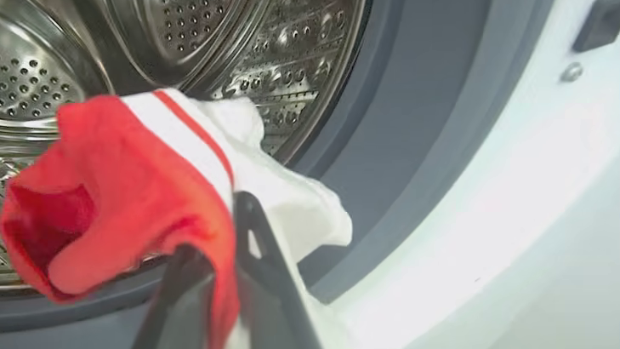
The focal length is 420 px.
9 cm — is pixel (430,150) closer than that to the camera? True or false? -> false
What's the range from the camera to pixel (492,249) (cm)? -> ~25.7 cm
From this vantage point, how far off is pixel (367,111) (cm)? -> ~25.8 cm
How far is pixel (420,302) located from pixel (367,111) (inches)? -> ~4.8 in
